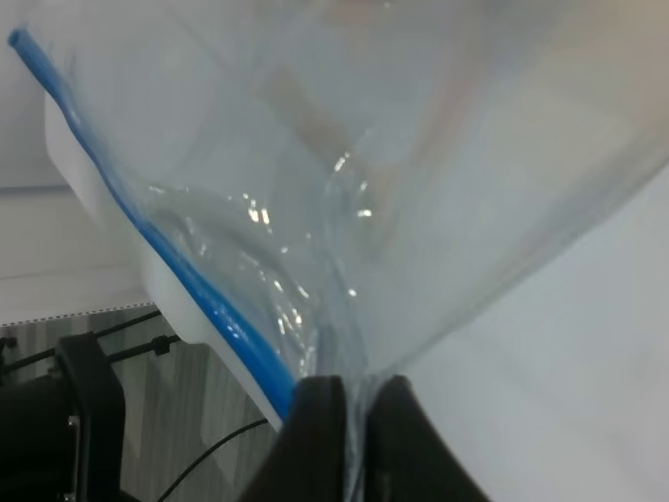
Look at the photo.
What's the range from the camera to the point at (68, 166)? Answer in a sentence. Answer: Measured from the camera, the point at (68, 166) is 0.828m away.
Where along the depth axis is the point at (158, 476), counting from the camera? Answer in a sentence. Answer: Looking through the camera, the point at (158, 476) is about 2.812m away.
So which is further, the point at (373, 81) or the point at (237, 415)? Answer in a sentence. Answer: When the point at (373, 81) and the point at (237, 415) are compared by camera distance, the farther is the point at (237, 415).
What's the depth of the point at (157, 368) in this frame? Answer in a sentence. Answer: The distance from the camera to the point at (157, 368) is 2.709m.
what is distance of the point at (597, 140) to the camera
Answer in a sentence. Answer: Along the camera's viewing axis, the point at (597, 140) is 0.248m out.
Estimate how far the point at (373, 81) lies from the point at (157, 368) in the physical scene. Answer in a sentence. Answer: The direct distance between the point at (157, 368) and the point at (373, 81) works out to 2.490m.
depth from camera for the point at (529, 394)
Answer in a sentence. Answer: The point at (529, 394) has a depth from the camera of 0.283m.
